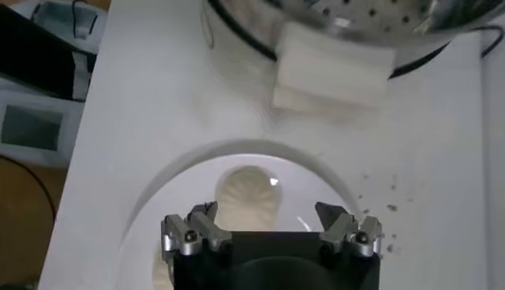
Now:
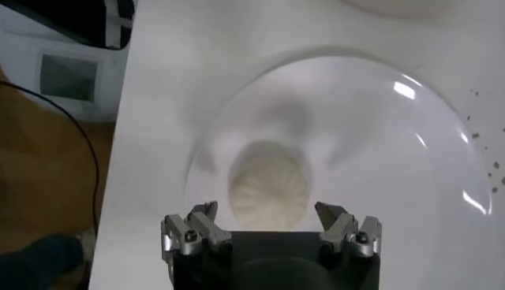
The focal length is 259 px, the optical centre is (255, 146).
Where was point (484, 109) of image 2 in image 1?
[373, 189]
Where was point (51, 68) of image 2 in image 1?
[15, 117]
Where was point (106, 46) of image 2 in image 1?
[73, 97]
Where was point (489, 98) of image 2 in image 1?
[377, 180]
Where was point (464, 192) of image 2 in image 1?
hidden
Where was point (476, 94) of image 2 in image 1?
[365, 177]
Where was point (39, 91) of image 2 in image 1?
[0, 141]
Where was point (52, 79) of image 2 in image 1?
[14, 128]
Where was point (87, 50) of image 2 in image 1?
[54, 101]
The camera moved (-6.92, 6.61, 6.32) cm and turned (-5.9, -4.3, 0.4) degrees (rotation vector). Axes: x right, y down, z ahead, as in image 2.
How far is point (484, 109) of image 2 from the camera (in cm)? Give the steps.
Match in image 1: (373, 189)
Lens distortion: small
With the camera's turn undone = (373, 189) rotated by (5.9, 4.3, -0.4) degrees = (396, 162)
Parallax in x = 396 - 484 = -88 px
Pixels from centre = 396 - 255 = 141 px
Depth = (focal length * move right - pixels from centre * move ahead) / parallax = (259 * (-6.92) - 141 * 6.32) / (-88) = (-1792.28 - 891.12) / (-88) = -2683.4 / (-88) = 30.5 cm
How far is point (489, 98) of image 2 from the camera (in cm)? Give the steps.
Match in image 1: (377, 180)
Lens distortion: small
With the camera's turn undone = (377, 180) rotated by (5.9, 4.3, -0.4) degrees = (401, 153)
Parallax in x = 401 - 489 = -88 px
Pixels from centre = 401 - 255 = 146 px
Depth = (focal length * move right - pixels from centre * move ahead) / parallax = (259 * (-6.92) - 146 * 6.32) / (-88) = (-1792.28 - 922.72) / (-88) = -2715 / (-88) = 30.9 cm
